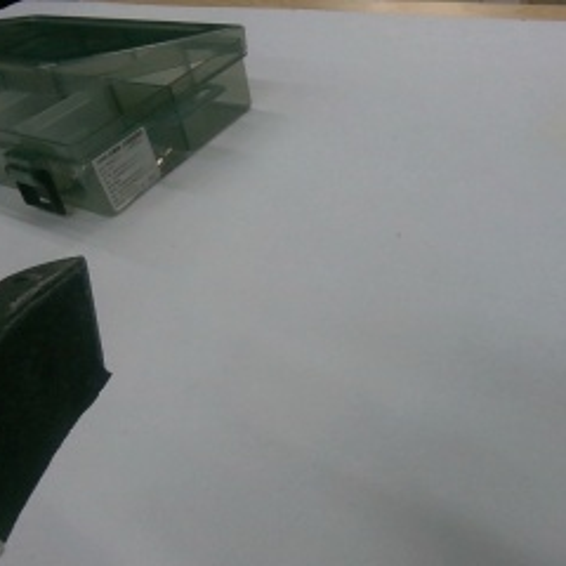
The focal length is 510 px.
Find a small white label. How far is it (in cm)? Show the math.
Location: (126, 168)
Endpoints: (113, 145), (143, 190)
Apparent span = sqrt((143 - 113)^2 + (190 - 145)^2) = 54 px
True span ≈ 2.7 cm
Distance from the camera = focal length * true span / apparent span = 510 * 2.7 / 54 = 25.5 cm
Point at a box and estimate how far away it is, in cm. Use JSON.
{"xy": [95, 88], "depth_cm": 26.6}
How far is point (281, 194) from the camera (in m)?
0.248
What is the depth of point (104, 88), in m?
0.266
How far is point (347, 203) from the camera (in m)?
0.233
